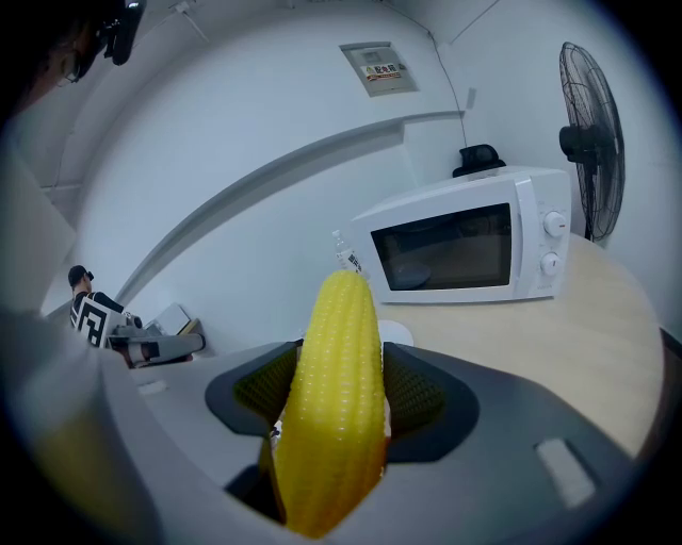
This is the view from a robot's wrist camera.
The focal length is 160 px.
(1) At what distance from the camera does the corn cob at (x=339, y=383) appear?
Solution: 6.1 cm
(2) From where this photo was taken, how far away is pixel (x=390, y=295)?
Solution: 41.1 cm
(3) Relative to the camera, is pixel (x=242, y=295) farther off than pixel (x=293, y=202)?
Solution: yes
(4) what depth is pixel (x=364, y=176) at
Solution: 110.5 cm
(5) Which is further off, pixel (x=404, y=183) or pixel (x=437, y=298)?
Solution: pixel (x=404, y=183)
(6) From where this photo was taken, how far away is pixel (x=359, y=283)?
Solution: 10.4 cm
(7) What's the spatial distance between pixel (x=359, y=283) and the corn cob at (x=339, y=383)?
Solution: 6.0 cm
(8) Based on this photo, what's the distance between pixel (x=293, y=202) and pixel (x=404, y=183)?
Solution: 87.9 cm
